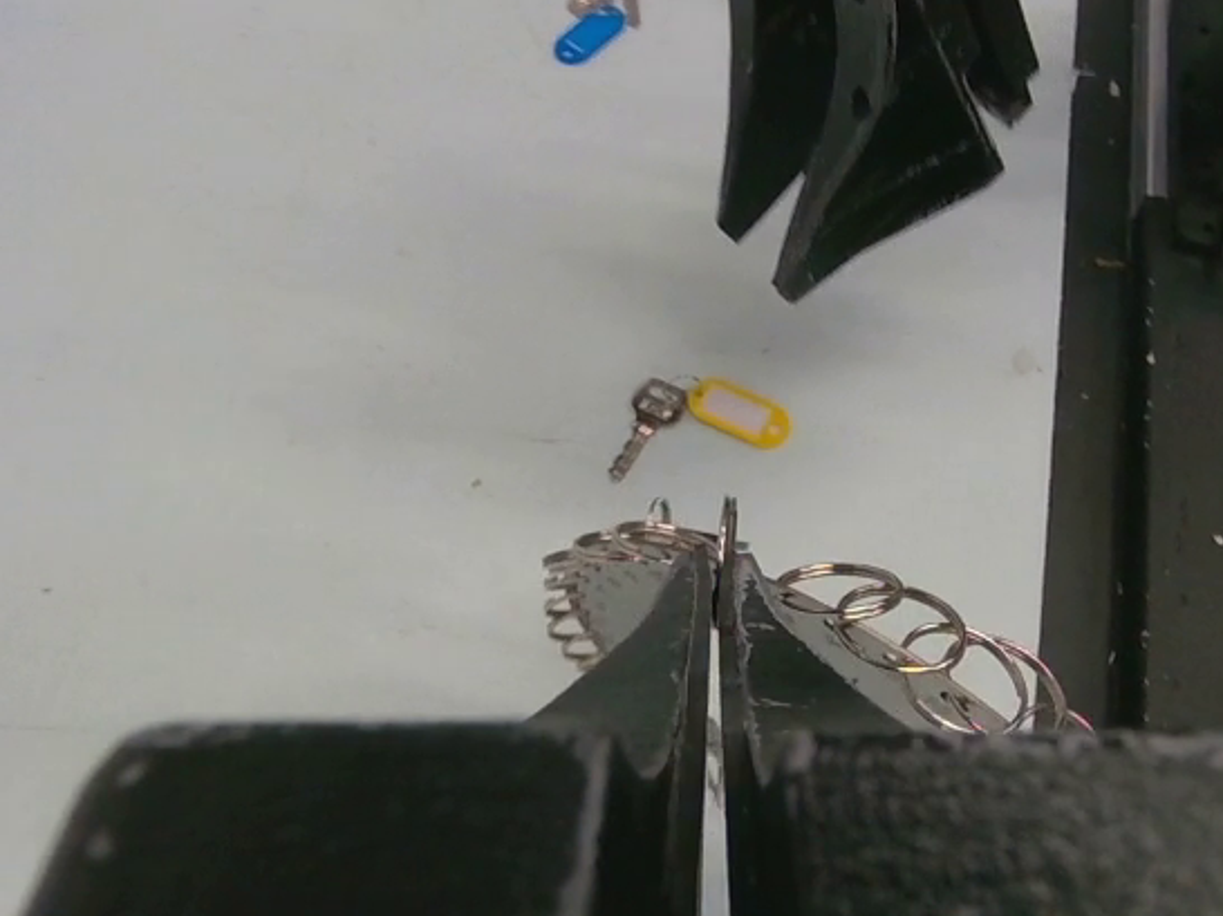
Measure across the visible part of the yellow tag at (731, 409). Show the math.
True size ≈ 4.8 cm
Edges: (690, 390), (786, 434)
Apparent size = √((786 - 690)² + (434 - 390)²) = 106 px
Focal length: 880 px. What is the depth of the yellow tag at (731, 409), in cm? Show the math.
Depth = focal length × true size / apparent size = 880 × 4.8 / 106 = 39.8 cm
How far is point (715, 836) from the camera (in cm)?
8.1
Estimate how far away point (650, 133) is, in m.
0.467
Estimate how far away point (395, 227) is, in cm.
44.2
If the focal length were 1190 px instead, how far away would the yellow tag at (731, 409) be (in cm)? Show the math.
Depth = focal length × true size / apparent size = 1190 × 4.8 / 106 = 53.9 cm
